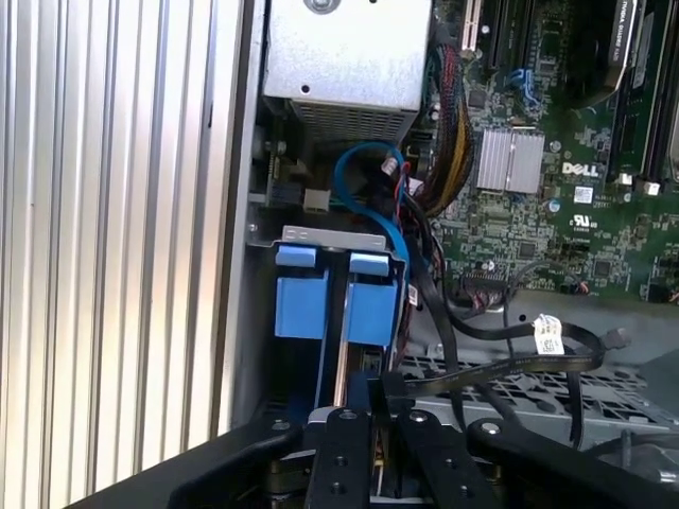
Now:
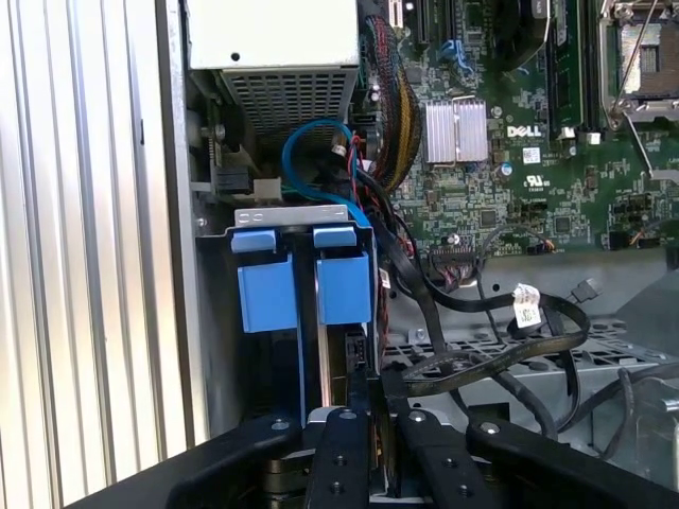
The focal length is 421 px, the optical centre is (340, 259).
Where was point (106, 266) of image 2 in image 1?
[161, 236]
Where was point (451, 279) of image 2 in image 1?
[478, 303]
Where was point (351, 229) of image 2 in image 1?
[386, 259]
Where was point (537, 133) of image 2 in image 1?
[594, 173]
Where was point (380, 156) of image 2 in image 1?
[429, 180]
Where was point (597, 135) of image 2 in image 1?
[657, 185]
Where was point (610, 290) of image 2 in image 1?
[640, 341]
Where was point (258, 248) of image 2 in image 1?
[299, 265]
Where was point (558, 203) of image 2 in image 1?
[602, 246]
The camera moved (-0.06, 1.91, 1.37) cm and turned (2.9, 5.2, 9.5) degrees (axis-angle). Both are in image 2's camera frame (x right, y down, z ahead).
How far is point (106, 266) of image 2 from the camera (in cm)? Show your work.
Match in image 1: (161, 236)
Lens distortion: small
Corrected for the turn = (161, 236) rotated by (-2.9, -5.2, -9.5) degrees = (114, 291)
Disparity in y = 291 - 266 = 25 px
Pixels from centre = 291 - 259 = 32 px
Depth = (focal length · move down - pixels from centre · move ahead) / disparity = (421 · 1.91 - 32 · 1.37) / 25 = (804.11 - 43.84) / 25 = 760.27 / 25 = 30.4 cm
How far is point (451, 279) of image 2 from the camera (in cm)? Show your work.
Match in image 1: (478, 303)
Lens distortion: small
Corrected for the turn = (478, 303) rotated by (-2.9, -5.2, -9.5) degrees = (444, 303)
Disparity in y = 303 - 279 = 24 px
Pixels from centre = 303 - 259 = 44 px
Depth = (focal length · move down - pixels from centre · move ahead) / disparity = (421 · 1.91 - 44 · 1.37) / 24 = (804.11 - 60.28) / 24 = 743.83 / 24 = 31.0 cm
